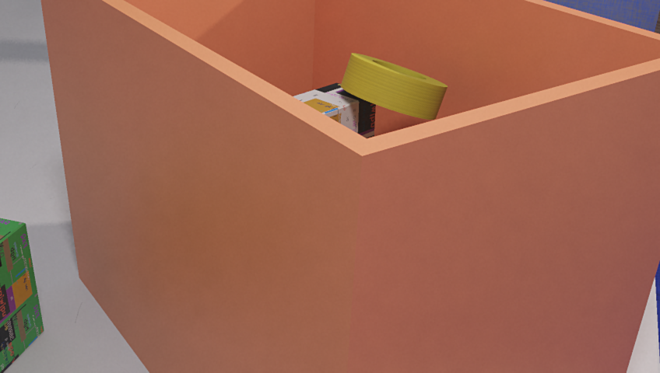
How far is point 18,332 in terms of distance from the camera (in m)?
0.45

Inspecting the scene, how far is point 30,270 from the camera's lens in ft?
1.49

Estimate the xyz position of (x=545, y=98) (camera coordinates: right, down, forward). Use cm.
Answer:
(7.7, -3.1, 26.9)

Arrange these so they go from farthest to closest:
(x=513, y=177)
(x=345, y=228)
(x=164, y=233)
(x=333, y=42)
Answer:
1. (x=333, y=42)
2. (x=164, y=233)
3. (x=513, y=177)
4. (x=345, y=228)

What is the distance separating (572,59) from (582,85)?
0.348 feet

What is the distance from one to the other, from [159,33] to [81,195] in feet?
0.63

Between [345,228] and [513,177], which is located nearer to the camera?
[345,228]

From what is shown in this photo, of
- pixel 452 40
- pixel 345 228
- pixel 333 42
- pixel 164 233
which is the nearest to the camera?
pixel 345 228

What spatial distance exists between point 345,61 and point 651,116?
261mm

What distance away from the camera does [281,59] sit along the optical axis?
0.55m

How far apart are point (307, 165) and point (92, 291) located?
318 millimetres

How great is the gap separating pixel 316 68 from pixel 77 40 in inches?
8.10

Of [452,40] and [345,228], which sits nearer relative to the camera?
[345,228]

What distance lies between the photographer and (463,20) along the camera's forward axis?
434mm

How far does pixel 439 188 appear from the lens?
0.25 meters

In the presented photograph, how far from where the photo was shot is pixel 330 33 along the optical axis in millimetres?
542

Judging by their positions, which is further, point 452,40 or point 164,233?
point 452,40

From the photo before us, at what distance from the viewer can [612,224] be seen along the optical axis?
1.090 ft

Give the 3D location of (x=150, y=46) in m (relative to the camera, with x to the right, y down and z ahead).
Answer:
(-0.078, -0.061, 0.326)

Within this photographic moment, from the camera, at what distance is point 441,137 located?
0.24 metres

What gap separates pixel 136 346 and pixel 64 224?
178 mm

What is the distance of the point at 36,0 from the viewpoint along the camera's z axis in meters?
1.17

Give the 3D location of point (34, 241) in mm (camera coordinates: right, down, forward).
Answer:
(-224, 42, 572)
